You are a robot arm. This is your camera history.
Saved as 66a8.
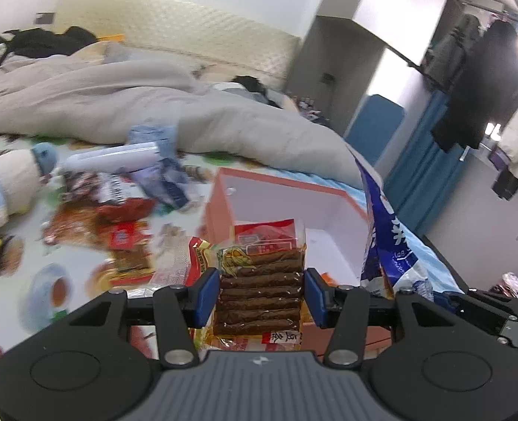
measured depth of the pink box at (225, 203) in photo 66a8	42.4 cm
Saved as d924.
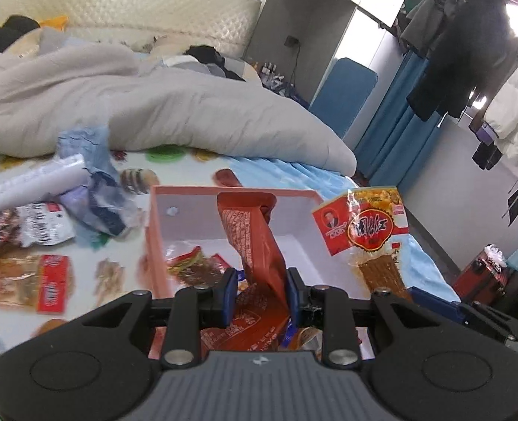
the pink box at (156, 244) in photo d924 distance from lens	32.9 cm
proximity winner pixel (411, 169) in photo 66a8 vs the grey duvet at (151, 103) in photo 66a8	the grey duvet at (151, 103) in photo 66a8
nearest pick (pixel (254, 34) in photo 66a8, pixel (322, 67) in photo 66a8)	pixel (254, 34) in photo 66a8
